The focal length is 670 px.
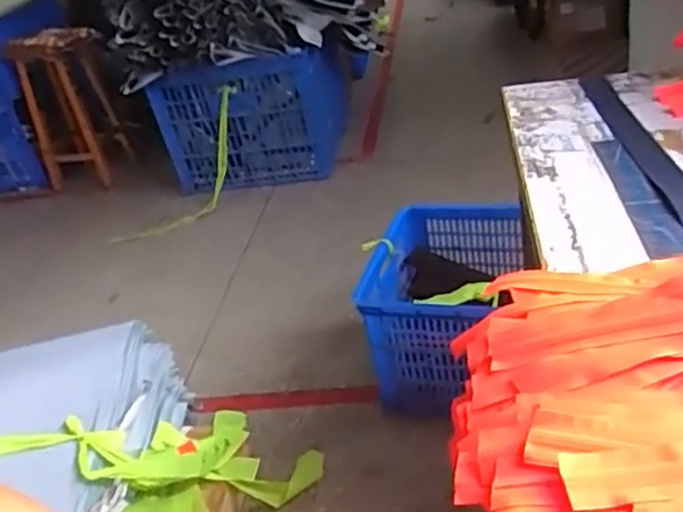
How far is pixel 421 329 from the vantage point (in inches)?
53.45

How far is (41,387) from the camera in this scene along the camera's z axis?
1334 mm

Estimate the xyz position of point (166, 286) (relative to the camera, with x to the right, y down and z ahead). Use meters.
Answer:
(-0.594, 0.103, 2.384)

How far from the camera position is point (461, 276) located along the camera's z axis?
1.583m

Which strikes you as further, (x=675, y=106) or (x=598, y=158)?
(x=675, y=106)

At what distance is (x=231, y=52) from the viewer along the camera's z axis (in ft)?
7.469

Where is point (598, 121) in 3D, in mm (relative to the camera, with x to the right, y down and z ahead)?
(331, -174, 837)

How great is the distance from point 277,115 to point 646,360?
2.163m

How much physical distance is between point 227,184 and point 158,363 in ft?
4.473

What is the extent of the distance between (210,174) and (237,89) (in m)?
0.377

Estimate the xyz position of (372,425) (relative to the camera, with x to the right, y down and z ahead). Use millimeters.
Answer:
(69, 374, 1494)

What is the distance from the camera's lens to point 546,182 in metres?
0.724

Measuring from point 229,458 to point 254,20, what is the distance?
147.8 cm

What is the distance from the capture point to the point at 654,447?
0.357 m

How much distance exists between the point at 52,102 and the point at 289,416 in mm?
1800

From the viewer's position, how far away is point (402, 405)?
1.459 meters

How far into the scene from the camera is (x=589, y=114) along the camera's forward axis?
0.862 metres

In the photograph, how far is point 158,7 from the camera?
6.962 ft

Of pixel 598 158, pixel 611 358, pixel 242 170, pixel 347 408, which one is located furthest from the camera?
pixel 242 170

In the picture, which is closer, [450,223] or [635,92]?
[635,92]

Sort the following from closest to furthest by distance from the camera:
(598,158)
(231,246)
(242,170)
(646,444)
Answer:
(646,444) < (598,158) < (231,246) < (242,170)

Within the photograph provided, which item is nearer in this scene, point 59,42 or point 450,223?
point 450,223

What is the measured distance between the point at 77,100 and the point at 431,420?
79.29 inches
